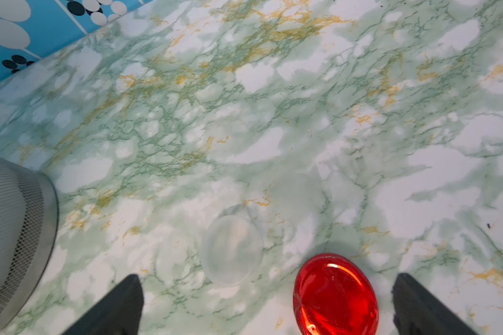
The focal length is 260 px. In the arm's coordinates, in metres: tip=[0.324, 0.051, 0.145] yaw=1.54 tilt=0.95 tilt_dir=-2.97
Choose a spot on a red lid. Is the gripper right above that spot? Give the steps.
Red lid: at (335, 306)
Spot straight below the gripper: (305, 283)
Offset right in the picture ≈ 0.021 m
Offset up in the picture ≈ -0.014 m
Picture right, in the arm's axes = (cos(yaw), sin(yaw)) = (cos(1.54), sin(1.54)) = (0.031, 1.000)
Picture up, in the arm's axes = (-sin(yaw), cos(yaw)) = (-1.000, 0.031)
Move = offset right × picture right + offset up × picture up = 0.021 × (0.031, 1.000) + (-0.014) × (-1.000, 0.031) = (0.015, 0.021) m
Target = tip + move = (0.324, 0.051) + (0.015, 0.021) = (0.339, 0.072) m
Distance to move = √(0.015² + 0.021²) = 0.026 m
Lined up (within 0.02 m)? 0.026 ≥ 0.02, so no
